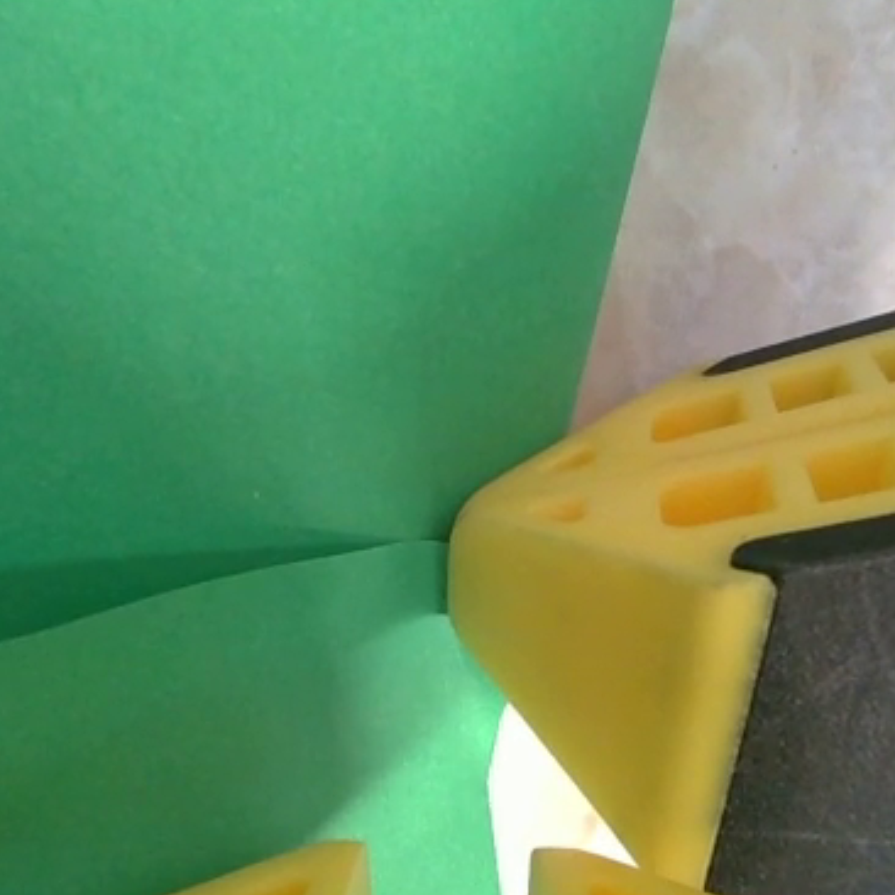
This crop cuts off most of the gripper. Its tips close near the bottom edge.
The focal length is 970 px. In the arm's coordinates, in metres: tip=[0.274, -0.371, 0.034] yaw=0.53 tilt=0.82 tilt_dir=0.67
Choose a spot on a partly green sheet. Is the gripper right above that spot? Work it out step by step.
Partly green sheet: at (147, 272)
Spot straight below the gripper: (351, 824)
Error right in the picture ~ -0.016 m
Error up in the picture ~ 0.058 m
Picture right, in the arm's axes = (cos(yaw), sin(yaw)) = (cos(0.53), sin(0.53)) = (0.863, 0.506)
Picture up, in the arm's axes = (-sin(yaw), cos(yaw)) = (-0.506, 0.863)
Move = error right * picture right + error up * picture up = -0.016 * (0.863, 0.506) + 0.058 * (-0.506, 0.863) = (-0.043, 0.042) m
New position = tip + move = (0.274, -0.371) + (-0.043, 0.042) = (0.231, -0.329) m
Length of the move = sqrt((-0.043)**2 + 0.042**2) = 0.060 m
Lined up (within 0.02 m)? 0.060 >= 0.02, so no
